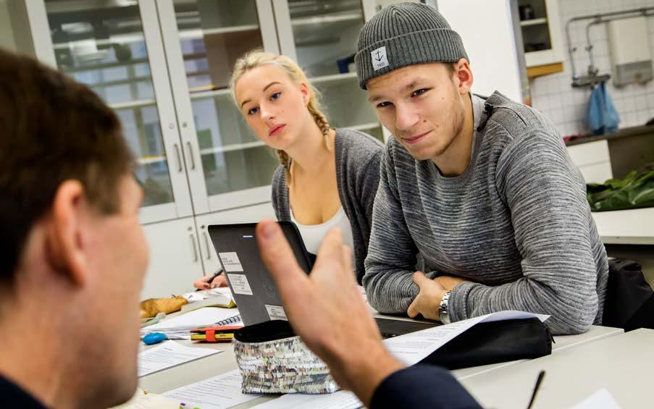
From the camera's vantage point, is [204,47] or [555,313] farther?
[204,47]

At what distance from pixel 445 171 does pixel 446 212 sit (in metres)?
0.10

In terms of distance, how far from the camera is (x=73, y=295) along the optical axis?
0.45 metres

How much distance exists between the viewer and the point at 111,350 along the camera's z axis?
49 cm

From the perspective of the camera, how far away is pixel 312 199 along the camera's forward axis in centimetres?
229

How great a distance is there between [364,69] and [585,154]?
10.2 feet

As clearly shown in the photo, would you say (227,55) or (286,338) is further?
(227,55)

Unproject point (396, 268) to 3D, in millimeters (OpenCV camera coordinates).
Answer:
(173, 160, 1628)

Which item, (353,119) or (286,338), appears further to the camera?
(353,119)

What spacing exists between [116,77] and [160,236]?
0.92 m

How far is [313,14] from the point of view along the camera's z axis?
398 cm

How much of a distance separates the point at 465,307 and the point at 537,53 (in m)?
3.76

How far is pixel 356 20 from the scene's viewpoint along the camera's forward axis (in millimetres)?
4049

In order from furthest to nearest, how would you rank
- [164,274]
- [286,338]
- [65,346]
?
[164,274]
[286,338]
[65,346]

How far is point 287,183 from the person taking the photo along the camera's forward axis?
2419 millimetres

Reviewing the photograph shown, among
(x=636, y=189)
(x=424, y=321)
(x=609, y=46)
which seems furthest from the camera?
(x=609, y=46)

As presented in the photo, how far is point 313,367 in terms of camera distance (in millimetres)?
1022

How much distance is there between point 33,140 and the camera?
1.41 feet

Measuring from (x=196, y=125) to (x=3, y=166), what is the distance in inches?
133

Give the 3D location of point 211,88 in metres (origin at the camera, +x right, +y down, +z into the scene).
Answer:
(-0.67, -0.67, 3.79)

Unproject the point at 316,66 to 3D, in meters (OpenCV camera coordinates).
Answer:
(-0.07, -0.85, 4.03)

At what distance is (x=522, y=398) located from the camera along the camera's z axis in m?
0.90

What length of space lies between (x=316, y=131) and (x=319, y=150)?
67mm
